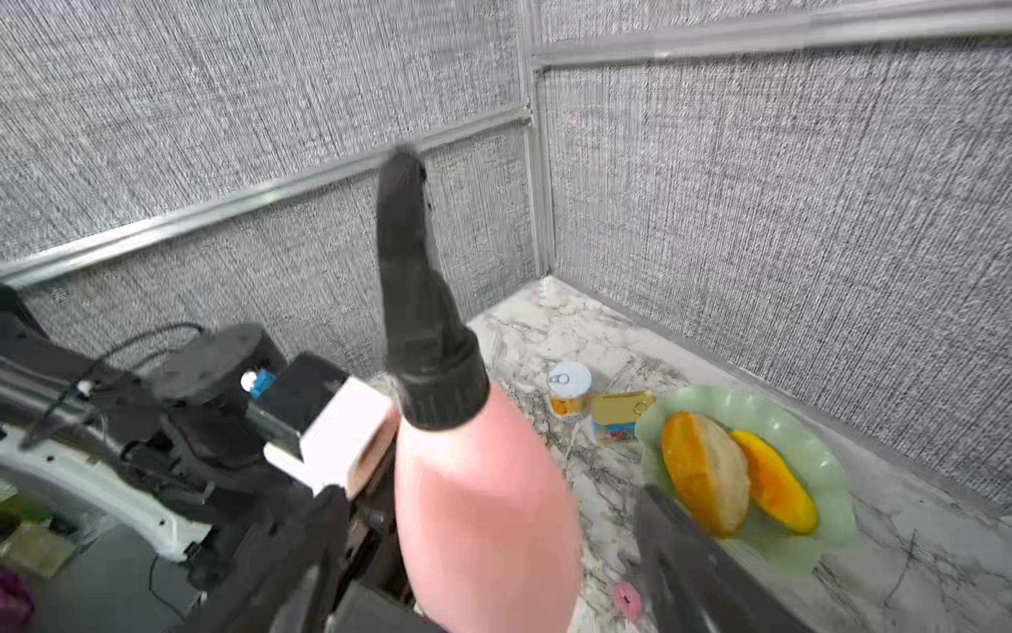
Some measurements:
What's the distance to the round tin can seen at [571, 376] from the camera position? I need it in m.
0.597m
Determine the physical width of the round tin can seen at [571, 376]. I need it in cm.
6.6cm
